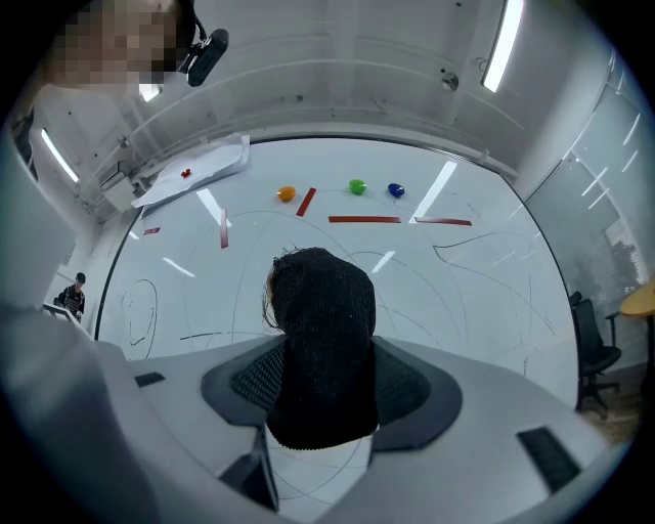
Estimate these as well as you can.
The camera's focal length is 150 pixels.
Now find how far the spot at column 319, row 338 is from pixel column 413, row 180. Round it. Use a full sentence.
The distance separating pixel column 413, row 180 and the spot at column 319, row 338 is roughly 0.33 m.

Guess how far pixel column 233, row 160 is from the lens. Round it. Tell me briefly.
Pixel column 233, row 160 sits 0.28 m from the camera.

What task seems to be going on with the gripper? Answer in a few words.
Handling a black cloth-like item

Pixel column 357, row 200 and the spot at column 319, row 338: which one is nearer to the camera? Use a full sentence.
Comparing pixel column 357, row 200 with the spot at column 319, row 338, the nearer to the camera is the spot at column 319, row 338.

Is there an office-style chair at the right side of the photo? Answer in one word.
Yes

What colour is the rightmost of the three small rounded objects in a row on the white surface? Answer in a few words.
Dark blue

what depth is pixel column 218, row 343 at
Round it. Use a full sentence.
Measured from the camera, pixel column 218, row 343 is 0.13 m away.

